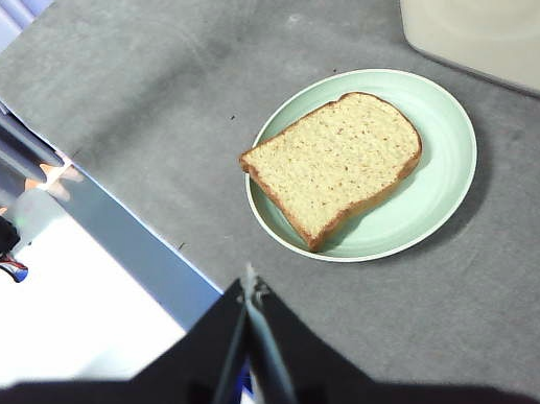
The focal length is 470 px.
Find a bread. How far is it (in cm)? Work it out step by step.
Pixel: (337, 161)
Edges: (276, 204), (399, 111)
Apparent span = sqrt((399 - 276)^2 + (204 - 111)^2) = 154 px
Real span: about 13.9 cm
Distance from the camera = focal length * real span / apparent span = 470 * 13.9 / 154 = 42.4 cm
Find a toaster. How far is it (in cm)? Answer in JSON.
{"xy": [490, 13], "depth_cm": 35.0}
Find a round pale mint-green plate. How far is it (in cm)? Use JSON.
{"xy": [427, 197], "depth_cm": 39.0}
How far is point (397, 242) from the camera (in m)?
0.38
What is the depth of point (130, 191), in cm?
52.1
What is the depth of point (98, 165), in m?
0.56
